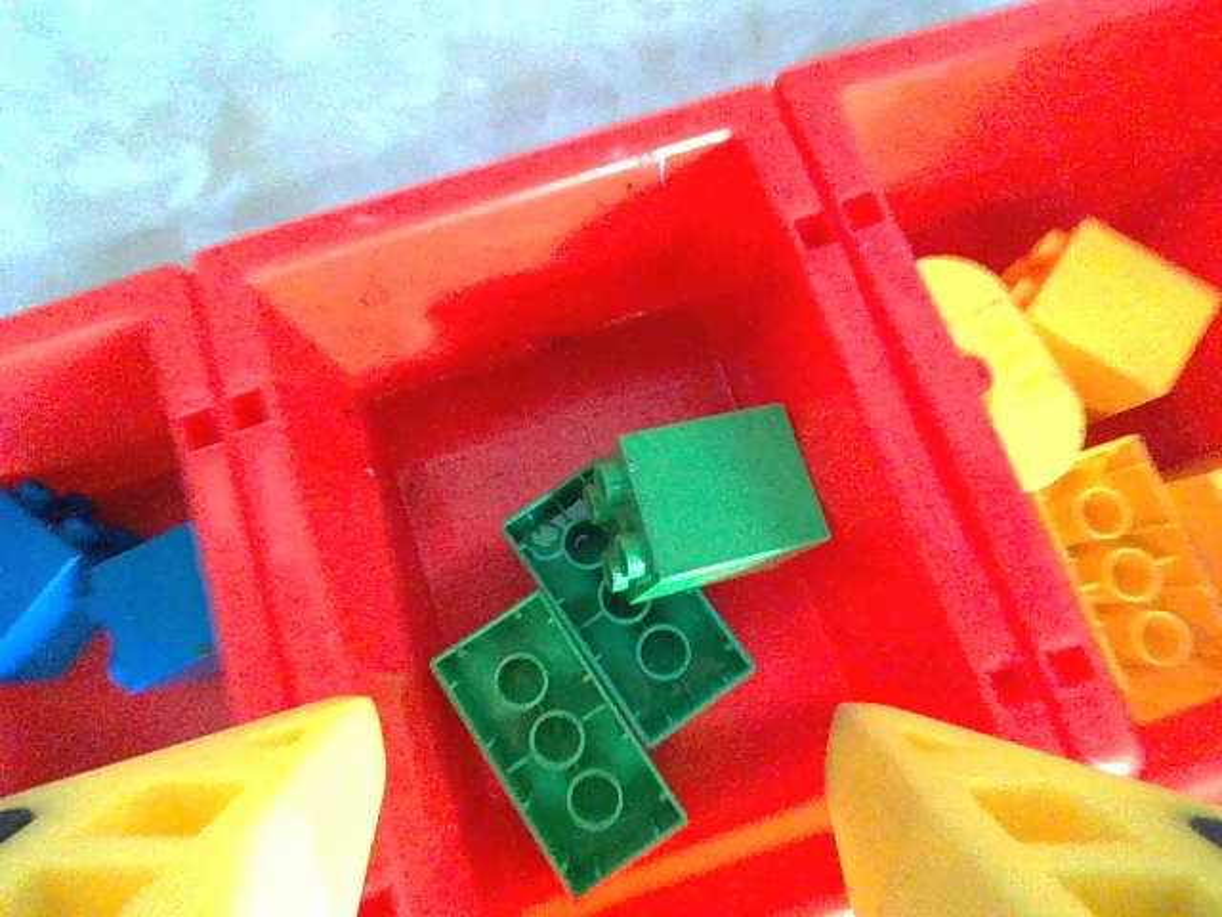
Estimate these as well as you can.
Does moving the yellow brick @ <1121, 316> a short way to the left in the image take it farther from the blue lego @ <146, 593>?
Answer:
No.
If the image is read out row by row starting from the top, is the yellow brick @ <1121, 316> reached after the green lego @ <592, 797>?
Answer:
No.
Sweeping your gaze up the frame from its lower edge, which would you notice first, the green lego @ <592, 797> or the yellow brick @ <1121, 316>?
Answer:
The green lego.
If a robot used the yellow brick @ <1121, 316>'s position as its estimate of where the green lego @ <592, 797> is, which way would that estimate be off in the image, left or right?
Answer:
Right.
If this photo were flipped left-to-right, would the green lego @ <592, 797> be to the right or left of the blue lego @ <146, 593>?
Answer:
Left.
